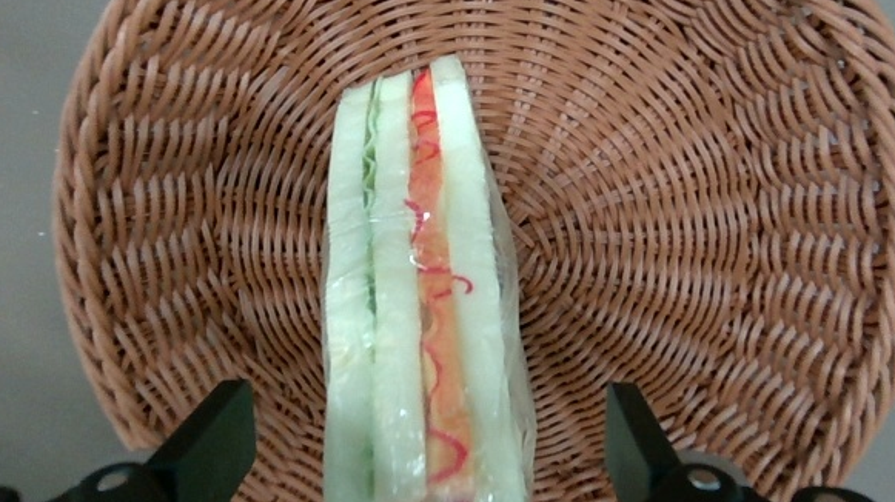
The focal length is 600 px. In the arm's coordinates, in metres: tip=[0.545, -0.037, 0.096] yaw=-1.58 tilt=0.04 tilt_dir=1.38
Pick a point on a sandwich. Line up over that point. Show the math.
Sandwich: at (421, 316)
Going straight down, the gripper lands at: (434, 391)
Gap right in the picture ≈ -0.002 m
Gap up in the picture ≈ 0.023 m
Picture right, in the arm's axes = (cos(yaw), sin(yaw)) = (cos(-1.58), sin(-1.58)) = (-0.009, -1.000)
Picture up, in the arm's axes = (-sin(yaw), cos(yaw)) = (1.000, -0.009)
Move = gap right · picture right + gap up · picture up = -0.002 · (-0.009, -1.000) + 0.023 · (1.000, -0.009) = (0.023, 0.002) m
Goal = tip + move = (0.545, -0.037) + (0.023, 0.002) = (0.568, -0.035) m
Distance to move = √(0.023² + 0.002²) = 0.023 m
Lined up before moving (within 0.02 m)? 0.023 ≥ 0.02, so no
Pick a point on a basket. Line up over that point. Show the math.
Basket: at (675, 131)
Going straight down, the gripper lands at: (434, 391)
Gap right in the picture ≈ 0.085 m
Gap up in the picture ≈ 0.067 m
Picture right, in the arm's axes = (cos(yaw), sin(yaw)) = (cos(-1.58), sin(-1.58)) = (-0.009, -1.000)
Picture up, in the arm's axes = (-sin(yaw), cos(yaw)) = (1.000, -0.009)
Move = gap right · picture right + gap up · picture up = 0.085 · (-0.009, -1.000) + 0.067 · (1.000, -0.009) = (0.066, -0.086) m
Goal = tip + move = (0.545, -0.037) + (0.066, -0.086) = (0.611, -0.123) m
Distance to move = √(0.066² + (-0.086)²) = 0.108 m
Lined up before moving (within 0.02 m)? 0.108 ≥ 0.02, so no
